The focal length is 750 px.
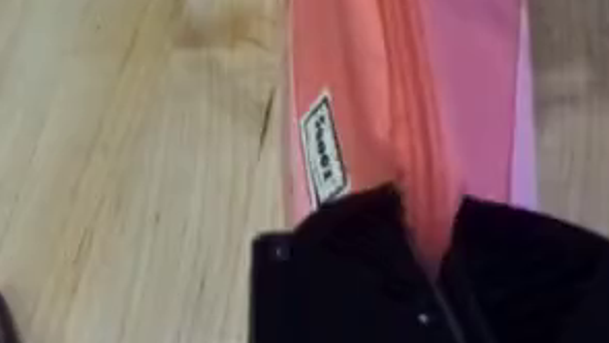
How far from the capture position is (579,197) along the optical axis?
0.896 ft

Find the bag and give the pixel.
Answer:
(411, 11)

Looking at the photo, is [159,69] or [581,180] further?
[159,69]

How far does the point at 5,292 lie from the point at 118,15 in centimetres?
13.0

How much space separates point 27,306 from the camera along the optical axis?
0.265m

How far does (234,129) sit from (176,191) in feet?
0.112

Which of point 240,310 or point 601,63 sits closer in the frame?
point 240,310

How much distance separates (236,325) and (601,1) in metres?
0.195

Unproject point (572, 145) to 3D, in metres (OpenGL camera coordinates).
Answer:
(0.097, 0.010, -0.283)

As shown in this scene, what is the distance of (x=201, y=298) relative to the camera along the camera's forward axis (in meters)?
0.263

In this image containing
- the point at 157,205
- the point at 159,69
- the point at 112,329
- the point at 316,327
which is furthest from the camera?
the point at 159,69

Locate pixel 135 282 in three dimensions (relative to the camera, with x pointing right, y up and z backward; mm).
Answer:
(-61, -40, -267)

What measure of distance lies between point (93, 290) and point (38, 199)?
0.046 metres

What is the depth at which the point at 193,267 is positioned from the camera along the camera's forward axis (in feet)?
0.881

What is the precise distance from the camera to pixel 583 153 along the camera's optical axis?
281 mm

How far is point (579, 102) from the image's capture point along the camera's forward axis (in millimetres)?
291

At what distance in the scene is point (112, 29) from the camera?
32.2cm

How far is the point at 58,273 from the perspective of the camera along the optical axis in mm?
271
